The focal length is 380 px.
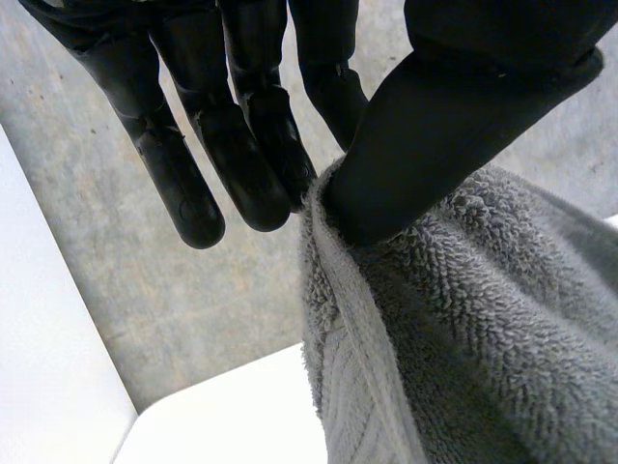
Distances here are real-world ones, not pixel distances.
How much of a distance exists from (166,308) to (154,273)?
67 millimetres

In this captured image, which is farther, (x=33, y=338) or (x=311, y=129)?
(x=311, y=129)

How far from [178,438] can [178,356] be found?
0.508 feet

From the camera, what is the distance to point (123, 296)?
64.9cm

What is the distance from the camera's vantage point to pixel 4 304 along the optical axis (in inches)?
18.40

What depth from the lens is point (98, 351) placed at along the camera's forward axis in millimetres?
624

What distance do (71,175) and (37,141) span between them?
0.07 metres

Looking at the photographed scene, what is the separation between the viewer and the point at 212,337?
0.68 metres

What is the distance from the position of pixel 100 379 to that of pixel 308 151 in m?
0.51

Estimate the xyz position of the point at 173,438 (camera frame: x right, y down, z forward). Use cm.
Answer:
(-20.1, 29.9, 55.4)

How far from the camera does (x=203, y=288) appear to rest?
667 millimetres

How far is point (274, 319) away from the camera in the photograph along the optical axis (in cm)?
69.2

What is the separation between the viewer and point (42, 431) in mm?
452

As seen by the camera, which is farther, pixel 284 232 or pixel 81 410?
pixel 284 232

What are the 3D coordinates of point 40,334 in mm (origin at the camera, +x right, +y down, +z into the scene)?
(-365, 135, 507)

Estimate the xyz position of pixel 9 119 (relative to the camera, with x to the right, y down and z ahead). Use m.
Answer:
(-0.469, -0.181, 0.586)

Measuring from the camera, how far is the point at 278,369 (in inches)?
25.27

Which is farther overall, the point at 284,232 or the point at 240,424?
the point at 284,232

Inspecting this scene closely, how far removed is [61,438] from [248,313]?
31.4 cm

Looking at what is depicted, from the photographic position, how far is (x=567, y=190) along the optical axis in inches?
29.21

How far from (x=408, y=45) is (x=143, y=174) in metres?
0.51
